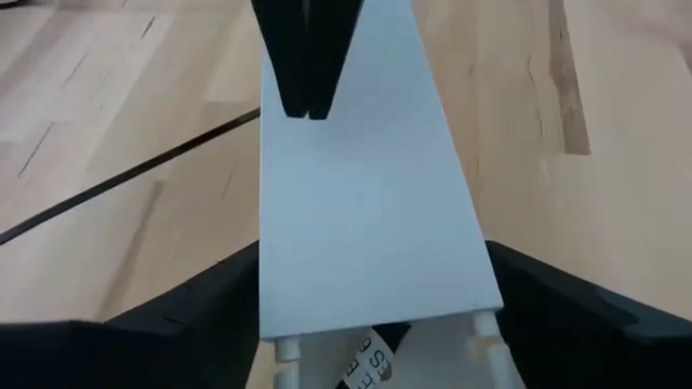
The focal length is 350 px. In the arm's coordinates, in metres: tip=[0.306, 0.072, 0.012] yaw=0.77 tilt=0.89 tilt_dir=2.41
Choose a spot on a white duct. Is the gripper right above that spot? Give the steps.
White duct: at (369, 204)
Spot straight below the gripper: (381, 259)
Gap right in the picture ≈ -0.002 m
Gap up in the picture ≈ 0.006 m
Picture right, in the arm's axes = (cos(yaw), sin(yaw)) = (cos(0.77), sin(0.77)) = (0.718, 0.696)
Picture up, in the arm's axes = (-sin(yaw), cos(yaw)) = (-0.696, 0.718)
Move = gap right × picture right + gap up × picture up = -0.002 × (0.718, 0.696) + 0.006 × (-0.696, 0.718) = (-0.006, 0.003) m
Target = tip + move = (0.306, 0.072) + (-0.006, 0.003) = (0.300, 0.075) m
Distance to move = √((-0.006)² + 0.003²) = 0.007 m
Lined up (within 0.02 m)? 0.007 < 0.02, so yes
